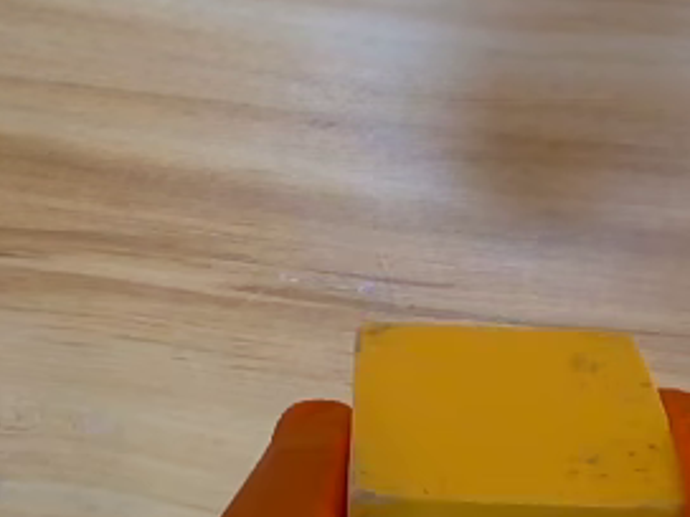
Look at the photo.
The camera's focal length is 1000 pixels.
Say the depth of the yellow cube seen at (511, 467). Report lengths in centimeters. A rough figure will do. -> Around 12 cm.
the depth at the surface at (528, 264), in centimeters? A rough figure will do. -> Around 22 cm.
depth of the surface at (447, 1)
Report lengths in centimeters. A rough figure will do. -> Around 20 cm.
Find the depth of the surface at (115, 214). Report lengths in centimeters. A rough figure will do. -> Around 24 cm.
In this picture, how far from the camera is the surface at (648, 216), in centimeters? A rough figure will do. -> Around 21 cm.
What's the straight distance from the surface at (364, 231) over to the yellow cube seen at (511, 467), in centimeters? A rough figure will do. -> Around 11 cm.
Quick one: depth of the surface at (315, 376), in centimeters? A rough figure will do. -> Around 24 cm.
